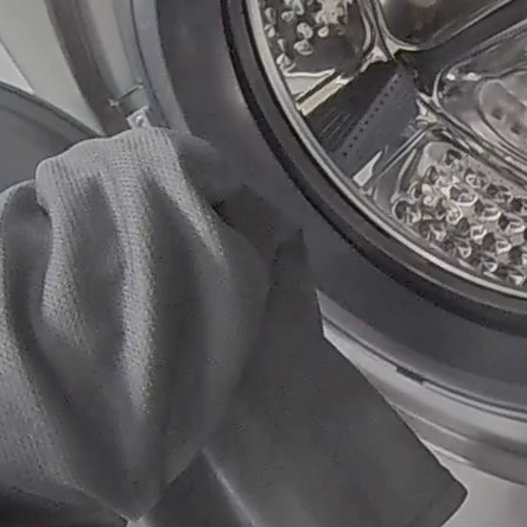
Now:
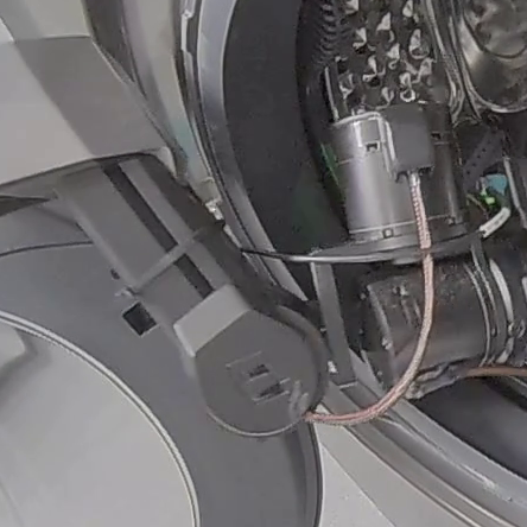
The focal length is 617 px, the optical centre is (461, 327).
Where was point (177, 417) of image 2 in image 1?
hidden
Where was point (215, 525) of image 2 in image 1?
hidden
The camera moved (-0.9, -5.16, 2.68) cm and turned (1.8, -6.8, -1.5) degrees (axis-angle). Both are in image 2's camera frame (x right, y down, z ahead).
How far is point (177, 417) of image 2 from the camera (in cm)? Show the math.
In image 1: hidden, so can't triangulate
Estimated depth ≈ 35.0 cm
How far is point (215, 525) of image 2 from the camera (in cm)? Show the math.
In image 1: hidden, so can't triangulate
Estimated depth ≈ 38.9 cm
